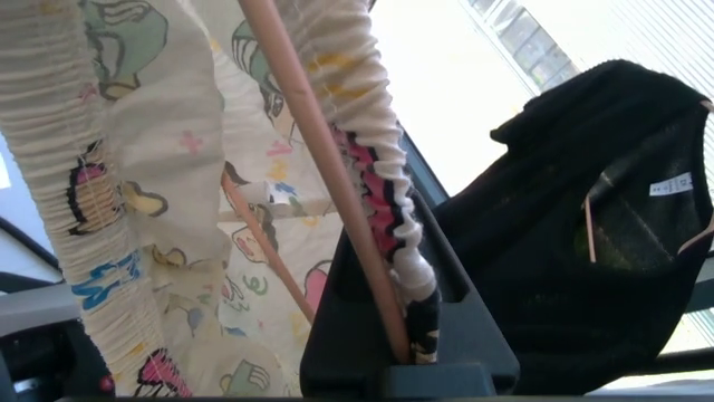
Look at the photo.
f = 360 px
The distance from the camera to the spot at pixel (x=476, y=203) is 53.7cm.
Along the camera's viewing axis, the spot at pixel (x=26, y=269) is 86.5cm out.
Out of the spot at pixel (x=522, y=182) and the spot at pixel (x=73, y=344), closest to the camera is the spot at pixel (x=522, y=182).
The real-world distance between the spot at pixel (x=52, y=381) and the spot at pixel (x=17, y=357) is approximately 7.4cm.
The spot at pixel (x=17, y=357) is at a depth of 64.1cm.
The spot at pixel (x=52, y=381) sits 65.0cm from the camera.
